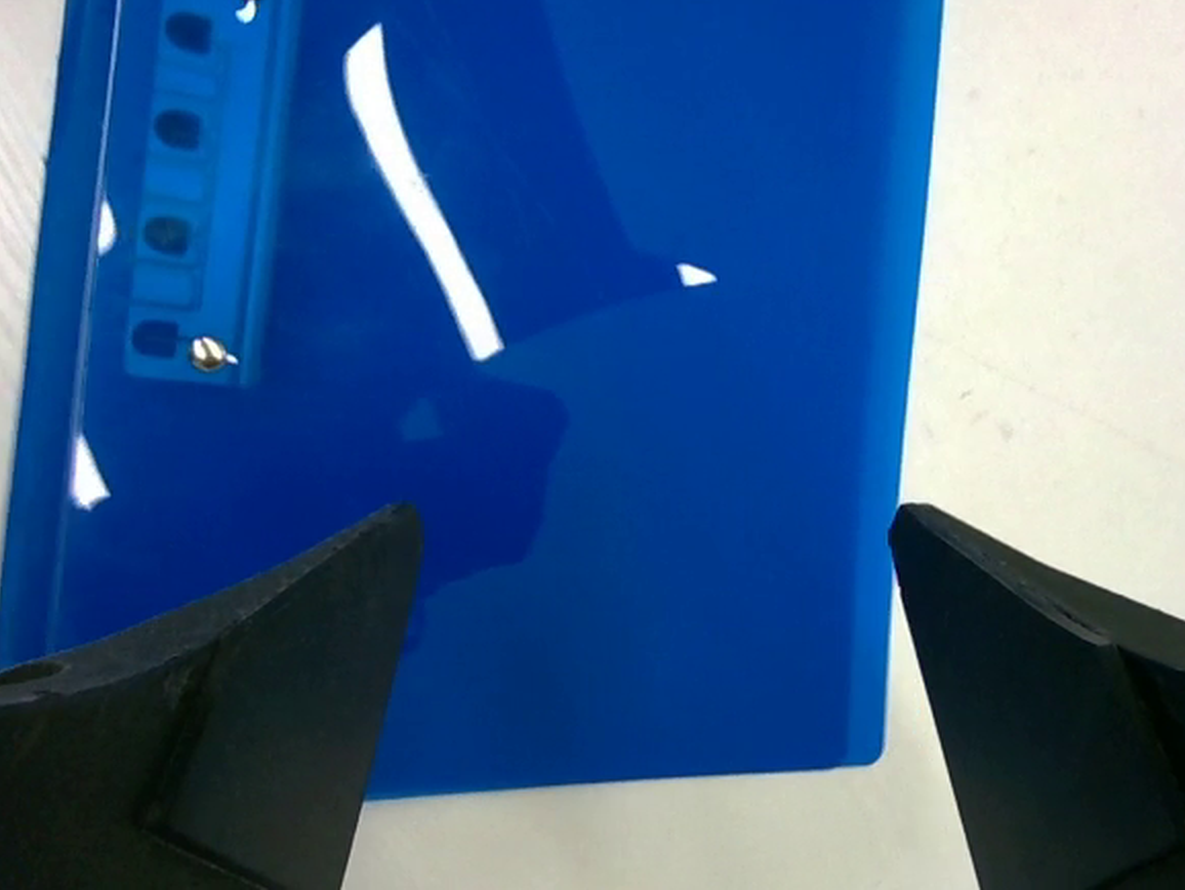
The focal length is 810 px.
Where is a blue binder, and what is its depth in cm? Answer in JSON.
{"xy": [501, 218], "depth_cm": 23.8}
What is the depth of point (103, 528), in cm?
19.4
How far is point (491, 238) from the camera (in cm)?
23.6
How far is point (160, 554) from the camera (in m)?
0.20
